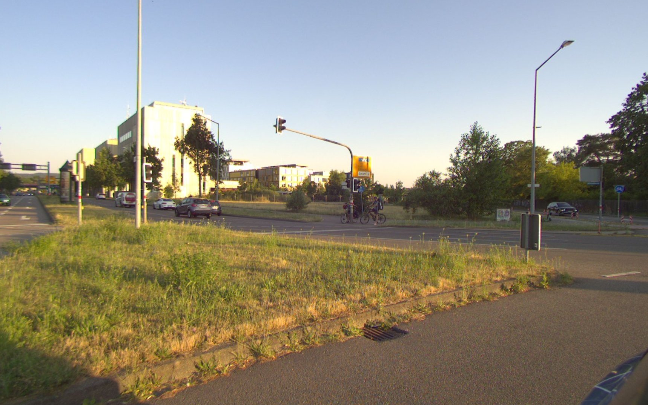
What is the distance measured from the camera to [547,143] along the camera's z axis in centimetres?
7820

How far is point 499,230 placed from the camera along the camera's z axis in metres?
20.2

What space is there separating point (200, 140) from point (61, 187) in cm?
1837

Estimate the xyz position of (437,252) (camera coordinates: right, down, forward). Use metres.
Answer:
(2.62, 1.10, 8.83)

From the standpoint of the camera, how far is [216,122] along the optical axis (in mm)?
40811

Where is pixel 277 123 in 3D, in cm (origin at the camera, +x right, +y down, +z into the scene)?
(-271, -439, 2149)

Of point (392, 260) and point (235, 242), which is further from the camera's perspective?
point (235, 242)

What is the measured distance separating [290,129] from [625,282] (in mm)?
17962

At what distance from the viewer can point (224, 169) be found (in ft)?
149

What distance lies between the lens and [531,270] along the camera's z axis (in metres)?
7.41

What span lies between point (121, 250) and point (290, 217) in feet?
68.1

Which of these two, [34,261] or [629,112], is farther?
[629,112]

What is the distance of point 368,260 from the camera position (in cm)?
782

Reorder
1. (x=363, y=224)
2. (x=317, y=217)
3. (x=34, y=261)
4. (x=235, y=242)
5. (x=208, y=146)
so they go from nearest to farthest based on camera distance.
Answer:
1. (x=34, y=261)
2. (x=235, y=242)
3. (x=363, y=224)
4. (x=317, y=217)
5. (x=208, y=146)

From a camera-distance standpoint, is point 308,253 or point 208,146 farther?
point 208,146

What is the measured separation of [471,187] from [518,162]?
56006mm

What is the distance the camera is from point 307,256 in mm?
8114

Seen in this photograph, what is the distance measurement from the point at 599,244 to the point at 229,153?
3697 centimetres

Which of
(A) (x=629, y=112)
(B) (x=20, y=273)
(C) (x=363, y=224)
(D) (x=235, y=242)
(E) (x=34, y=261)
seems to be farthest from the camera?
(A) (x=629, y=112)

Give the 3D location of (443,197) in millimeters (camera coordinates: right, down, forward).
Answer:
(9396, -398, 30146)

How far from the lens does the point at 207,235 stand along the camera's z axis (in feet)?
39.0

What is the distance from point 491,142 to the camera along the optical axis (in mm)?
30997

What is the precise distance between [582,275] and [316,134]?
18128mm
